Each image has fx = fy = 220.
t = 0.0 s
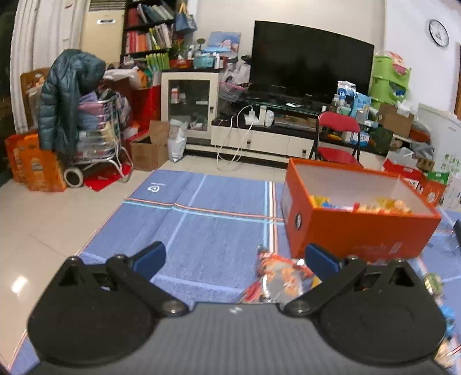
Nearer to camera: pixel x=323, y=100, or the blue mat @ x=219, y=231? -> blue mat @ x=219, y=231
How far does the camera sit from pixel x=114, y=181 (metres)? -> 1.25
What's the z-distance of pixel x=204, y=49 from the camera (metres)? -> 1.64
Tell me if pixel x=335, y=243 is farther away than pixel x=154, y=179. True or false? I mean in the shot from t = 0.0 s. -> false
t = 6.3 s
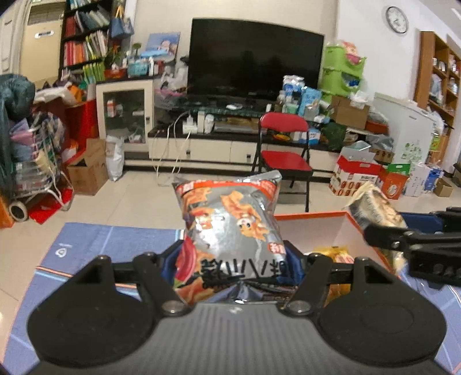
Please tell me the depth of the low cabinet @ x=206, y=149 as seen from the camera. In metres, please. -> 1.41
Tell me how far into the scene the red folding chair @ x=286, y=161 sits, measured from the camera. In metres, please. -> 1.19
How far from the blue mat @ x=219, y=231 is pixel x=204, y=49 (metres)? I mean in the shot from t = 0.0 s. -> 1.89
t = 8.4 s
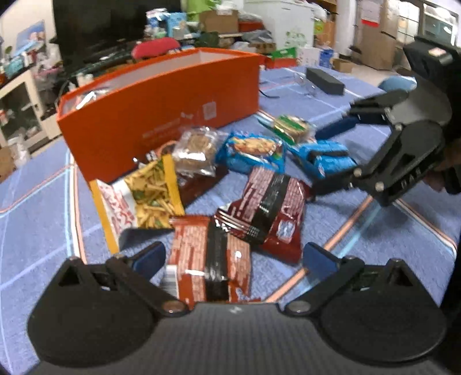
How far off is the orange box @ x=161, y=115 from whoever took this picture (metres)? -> 0.23
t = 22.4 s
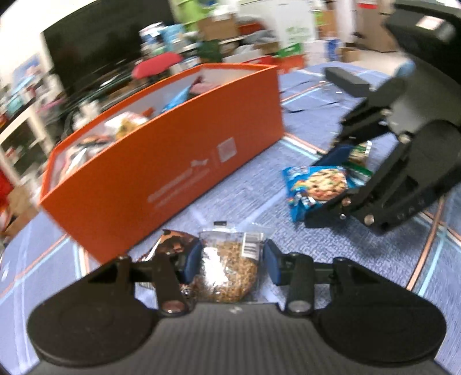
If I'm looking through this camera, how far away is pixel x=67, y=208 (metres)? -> 0.14
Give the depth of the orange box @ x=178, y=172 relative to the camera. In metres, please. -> 0.20
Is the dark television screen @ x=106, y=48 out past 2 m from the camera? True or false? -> false
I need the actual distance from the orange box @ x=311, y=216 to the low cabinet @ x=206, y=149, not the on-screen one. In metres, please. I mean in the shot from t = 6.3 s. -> 1.16
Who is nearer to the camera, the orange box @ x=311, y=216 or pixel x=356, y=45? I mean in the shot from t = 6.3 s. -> orange box @ x=311, y=216
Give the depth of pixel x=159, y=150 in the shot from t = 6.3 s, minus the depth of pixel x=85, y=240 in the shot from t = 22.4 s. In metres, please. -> 1.23
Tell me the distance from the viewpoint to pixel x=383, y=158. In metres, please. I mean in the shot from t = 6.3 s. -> 1.46
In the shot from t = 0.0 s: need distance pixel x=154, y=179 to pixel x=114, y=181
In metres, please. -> 0.98
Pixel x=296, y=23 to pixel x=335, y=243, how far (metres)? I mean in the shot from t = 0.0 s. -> 2.14
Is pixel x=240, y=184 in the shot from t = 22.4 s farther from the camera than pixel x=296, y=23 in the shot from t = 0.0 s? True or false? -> false
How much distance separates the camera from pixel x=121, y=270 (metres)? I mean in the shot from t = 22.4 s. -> 0.08
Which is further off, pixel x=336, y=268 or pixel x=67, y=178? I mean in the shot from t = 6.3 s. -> pixel x=67, y=178
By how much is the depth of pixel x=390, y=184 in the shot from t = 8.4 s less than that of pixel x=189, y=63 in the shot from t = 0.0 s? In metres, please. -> 1.31
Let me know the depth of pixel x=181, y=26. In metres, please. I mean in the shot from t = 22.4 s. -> 1.17
